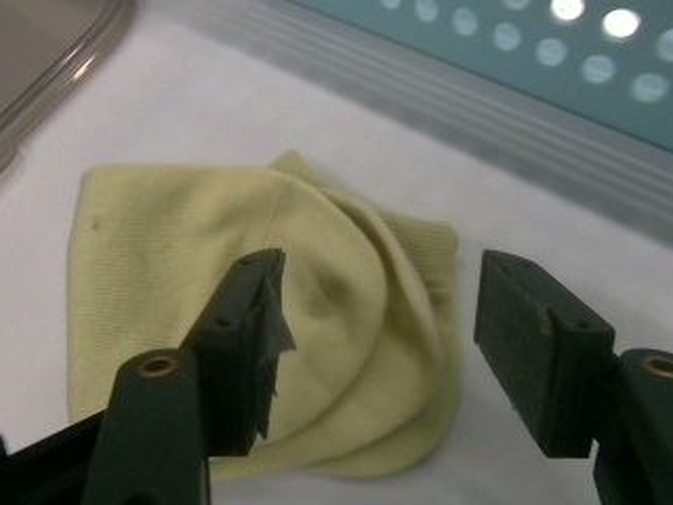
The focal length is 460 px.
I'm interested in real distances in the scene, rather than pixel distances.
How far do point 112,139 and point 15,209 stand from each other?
4.4 centimetres

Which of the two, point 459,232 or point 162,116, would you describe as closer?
point 459,232

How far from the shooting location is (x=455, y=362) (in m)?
0.130

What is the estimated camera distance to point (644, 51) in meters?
0.126

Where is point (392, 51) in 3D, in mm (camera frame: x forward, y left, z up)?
(185, -23, 81)

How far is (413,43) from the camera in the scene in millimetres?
178

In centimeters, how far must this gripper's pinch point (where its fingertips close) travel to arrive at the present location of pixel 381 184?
5.8

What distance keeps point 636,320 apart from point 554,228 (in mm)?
36

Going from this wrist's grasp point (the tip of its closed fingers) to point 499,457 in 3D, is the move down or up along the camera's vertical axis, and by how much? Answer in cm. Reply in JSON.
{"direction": "down", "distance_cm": 4.5}

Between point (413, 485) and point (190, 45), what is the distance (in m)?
0.192

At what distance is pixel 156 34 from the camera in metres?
0.205

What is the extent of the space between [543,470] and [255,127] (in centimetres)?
14.7

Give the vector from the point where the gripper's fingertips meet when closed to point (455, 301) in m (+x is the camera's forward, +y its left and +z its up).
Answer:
(0.019, -0.025, -0.005)

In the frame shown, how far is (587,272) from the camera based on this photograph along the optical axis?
139 mm

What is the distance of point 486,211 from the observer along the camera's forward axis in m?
0.151

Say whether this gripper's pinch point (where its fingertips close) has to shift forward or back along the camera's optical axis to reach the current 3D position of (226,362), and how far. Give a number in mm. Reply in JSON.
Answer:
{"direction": "back", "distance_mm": 47}

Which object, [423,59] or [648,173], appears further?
[423,59]

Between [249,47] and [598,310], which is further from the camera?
[249,47]

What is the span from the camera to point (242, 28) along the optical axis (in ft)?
0.660

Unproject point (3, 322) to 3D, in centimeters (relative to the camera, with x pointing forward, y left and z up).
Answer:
(15.1, 11.1, -2.4)

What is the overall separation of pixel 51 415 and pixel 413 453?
0.101 meters

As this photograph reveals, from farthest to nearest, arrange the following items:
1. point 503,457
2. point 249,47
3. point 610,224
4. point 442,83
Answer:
1. point 249,47
2. point 442,83
3. point 610,224
4. point 503,457

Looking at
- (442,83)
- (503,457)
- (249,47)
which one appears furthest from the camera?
(249,47)

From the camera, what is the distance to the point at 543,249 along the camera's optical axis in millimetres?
143

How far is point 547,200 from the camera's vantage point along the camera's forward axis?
0.150 meters

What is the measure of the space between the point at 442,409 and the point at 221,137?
12.5 centimetres

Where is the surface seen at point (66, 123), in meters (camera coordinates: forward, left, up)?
(0.187, 0.111, 0.053)
